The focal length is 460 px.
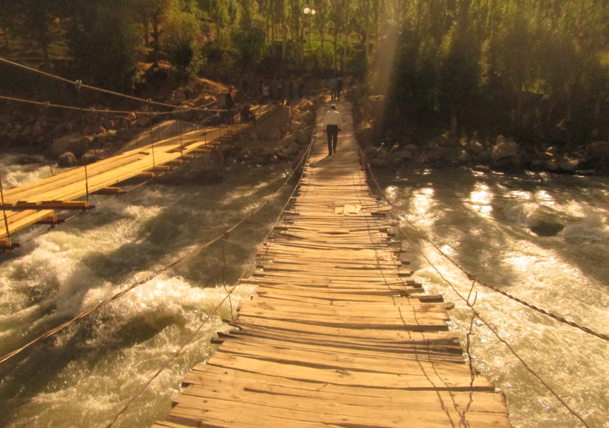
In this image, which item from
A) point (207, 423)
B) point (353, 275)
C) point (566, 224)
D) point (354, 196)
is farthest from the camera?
point (566, 224)

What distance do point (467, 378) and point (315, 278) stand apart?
187cm

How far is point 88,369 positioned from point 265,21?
26.0 m

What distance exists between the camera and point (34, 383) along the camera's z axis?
506 cm

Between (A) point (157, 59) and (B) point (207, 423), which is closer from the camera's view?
(B) point (207, 423)

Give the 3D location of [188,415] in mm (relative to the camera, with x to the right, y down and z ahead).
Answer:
(-642, 1114, 2541)

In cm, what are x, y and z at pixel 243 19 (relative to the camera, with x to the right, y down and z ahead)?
(-289, -922, 2180)

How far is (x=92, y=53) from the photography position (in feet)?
61.4

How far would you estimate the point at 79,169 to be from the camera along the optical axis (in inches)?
284

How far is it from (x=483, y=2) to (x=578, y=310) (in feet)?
56.6

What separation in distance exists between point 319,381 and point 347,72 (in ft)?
78.0

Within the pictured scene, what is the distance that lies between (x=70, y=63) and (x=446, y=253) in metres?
19.4

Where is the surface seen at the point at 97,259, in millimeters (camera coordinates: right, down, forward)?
(-3574, 792, 7945)

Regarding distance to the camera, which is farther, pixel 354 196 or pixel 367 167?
pixel 367 167

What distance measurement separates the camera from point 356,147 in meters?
11.0

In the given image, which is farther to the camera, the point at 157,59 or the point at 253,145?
the point at 157,59

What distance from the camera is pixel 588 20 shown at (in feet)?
59.8

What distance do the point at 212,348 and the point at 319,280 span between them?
1938mm

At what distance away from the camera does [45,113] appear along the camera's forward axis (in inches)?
720

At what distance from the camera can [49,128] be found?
17344 mm

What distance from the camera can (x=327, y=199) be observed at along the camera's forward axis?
288 inches

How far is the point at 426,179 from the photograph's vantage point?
12953 millimetres

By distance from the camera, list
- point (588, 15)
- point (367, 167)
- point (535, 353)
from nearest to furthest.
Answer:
1. point (535, 353)
2. point (367, 167)
3. point (588, 15)
